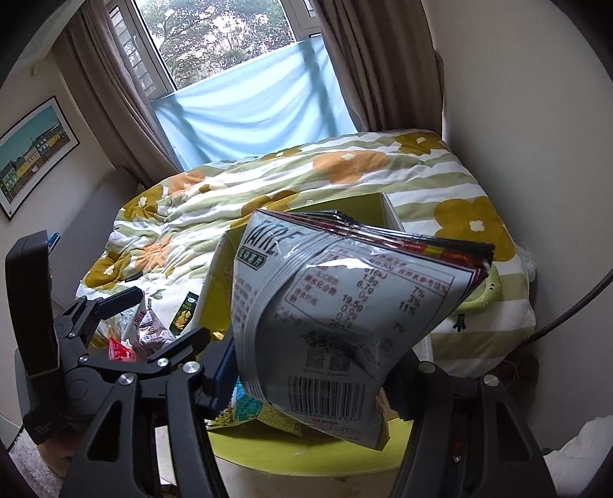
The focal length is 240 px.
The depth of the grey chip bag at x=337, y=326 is 7 centimetres.
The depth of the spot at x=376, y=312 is 6 centimetres.
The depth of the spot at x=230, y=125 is 130 centimetres.
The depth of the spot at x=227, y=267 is 33 centimetres.
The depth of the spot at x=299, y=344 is 7 centimetres.
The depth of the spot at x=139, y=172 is 132 centimetres.
